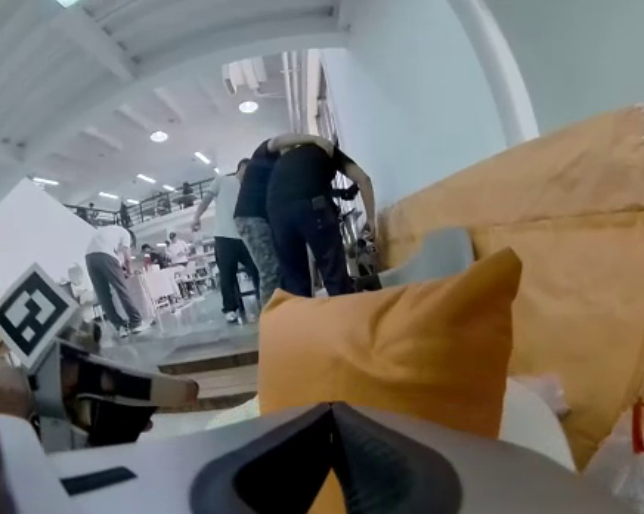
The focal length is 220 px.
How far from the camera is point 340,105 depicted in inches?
98.38

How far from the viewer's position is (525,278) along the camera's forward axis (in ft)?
1.71

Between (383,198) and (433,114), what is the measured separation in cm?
82.8

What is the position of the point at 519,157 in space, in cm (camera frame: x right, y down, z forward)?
(55.2, -30.7, 49.8)

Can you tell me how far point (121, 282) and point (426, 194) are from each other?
3006 millimetres

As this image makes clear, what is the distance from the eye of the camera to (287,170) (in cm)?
128.1

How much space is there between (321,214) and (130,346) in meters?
2.31

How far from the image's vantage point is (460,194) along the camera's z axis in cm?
78.4

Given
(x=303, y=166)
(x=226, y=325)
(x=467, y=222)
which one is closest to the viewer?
(x=467, y=222)

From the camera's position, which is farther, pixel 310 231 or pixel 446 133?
pixel 310 231

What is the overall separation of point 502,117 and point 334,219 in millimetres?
939

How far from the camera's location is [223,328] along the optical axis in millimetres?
1936

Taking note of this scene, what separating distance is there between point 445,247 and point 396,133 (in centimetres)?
90.1

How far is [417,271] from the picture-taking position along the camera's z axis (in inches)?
35.76

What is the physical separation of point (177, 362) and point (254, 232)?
1.14 m

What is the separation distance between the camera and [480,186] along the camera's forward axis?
669mm

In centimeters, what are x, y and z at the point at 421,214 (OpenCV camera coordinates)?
(50.4, -22.5, 108.9)

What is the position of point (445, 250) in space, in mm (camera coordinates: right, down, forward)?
(467, -36, 789)

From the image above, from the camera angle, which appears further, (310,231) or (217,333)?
(217,333)

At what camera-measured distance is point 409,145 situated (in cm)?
118.6

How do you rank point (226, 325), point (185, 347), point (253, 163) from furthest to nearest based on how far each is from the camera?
point (226, 325), point (185, 347), point (253, 163)

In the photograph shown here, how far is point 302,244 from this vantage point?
1.36 metres

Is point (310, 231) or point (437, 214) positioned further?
point (310, 231)
